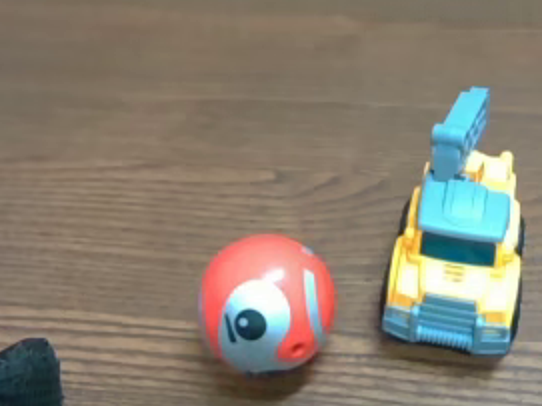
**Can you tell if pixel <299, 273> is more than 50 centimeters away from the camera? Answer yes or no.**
No

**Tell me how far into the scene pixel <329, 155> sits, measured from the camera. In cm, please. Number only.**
42.7

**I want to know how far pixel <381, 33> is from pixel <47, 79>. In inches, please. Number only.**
11.0

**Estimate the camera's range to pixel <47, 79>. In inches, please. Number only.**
21.0

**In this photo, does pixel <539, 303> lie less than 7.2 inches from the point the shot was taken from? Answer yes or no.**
No

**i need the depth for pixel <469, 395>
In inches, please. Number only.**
11.0

